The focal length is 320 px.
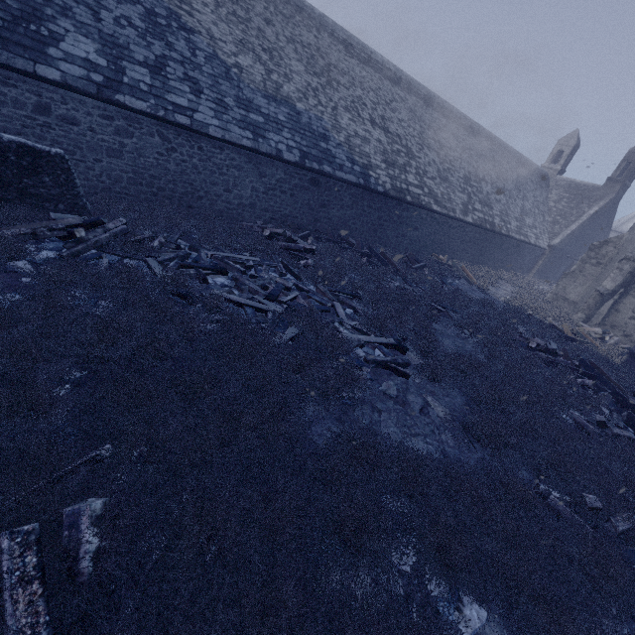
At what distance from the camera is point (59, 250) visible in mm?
6453

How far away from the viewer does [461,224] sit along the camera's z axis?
62.4ft

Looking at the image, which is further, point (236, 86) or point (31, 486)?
point (236, 86)

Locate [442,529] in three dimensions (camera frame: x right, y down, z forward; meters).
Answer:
(1.37, 2.33, 3.49)

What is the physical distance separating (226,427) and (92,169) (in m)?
9.44

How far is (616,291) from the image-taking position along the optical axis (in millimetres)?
15258

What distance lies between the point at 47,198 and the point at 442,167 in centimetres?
1892

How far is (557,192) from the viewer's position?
29719 millimetres

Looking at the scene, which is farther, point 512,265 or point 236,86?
point 512,265

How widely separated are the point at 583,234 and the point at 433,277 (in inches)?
932

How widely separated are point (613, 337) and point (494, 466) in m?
15.4

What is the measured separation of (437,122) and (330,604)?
24.3m

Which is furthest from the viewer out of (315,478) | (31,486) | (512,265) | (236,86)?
(512,265)

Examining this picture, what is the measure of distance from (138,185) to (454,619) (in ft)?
39.3

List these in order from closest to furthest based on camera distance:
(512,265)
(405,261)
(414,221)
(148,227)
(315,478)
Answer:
(315,478) → (148,227) → (405,261) → (414,221) → (512,265)

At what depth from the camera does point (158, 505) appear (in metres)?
2.86

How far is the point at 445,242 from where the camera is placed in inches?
757

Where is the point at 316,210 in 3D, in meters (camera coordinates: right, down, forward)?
(-0.06, -4.56, 13.56)

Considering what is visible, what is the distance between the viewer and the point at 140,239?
7.53 metres

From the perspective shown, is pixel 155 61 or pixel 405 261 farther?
pixel 405 261

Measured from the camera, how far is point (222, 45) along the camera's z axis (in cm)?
1109

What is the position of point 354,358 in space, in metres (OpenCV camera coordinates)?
(0.75, 0.83, 6.39)

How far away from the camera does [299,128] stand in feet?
40.5
